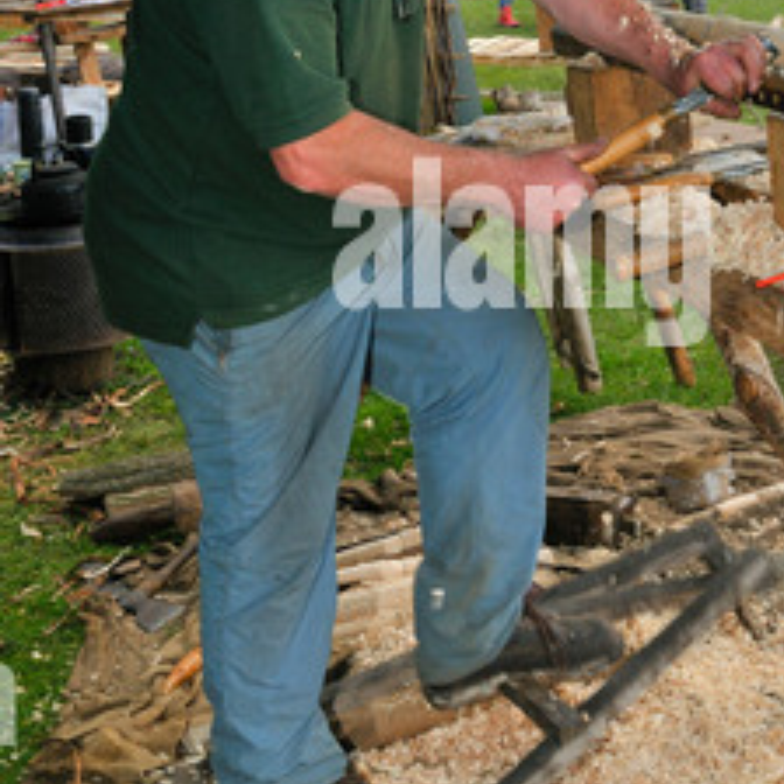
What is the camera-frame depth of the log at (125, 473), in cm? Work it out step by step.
Opposite edges: (57, 493), (191, 462)
Actual span parallel to the image plane ≈ 40.1 cm
Apparent span = sqrt((191 - 57)^2 + (493 - 462)^2) = 138 px
Focal length ≈ 1380 px
Distance = focal length * actual span / apparent span = 1380 * 40.1 / 138 = 401.0 cm
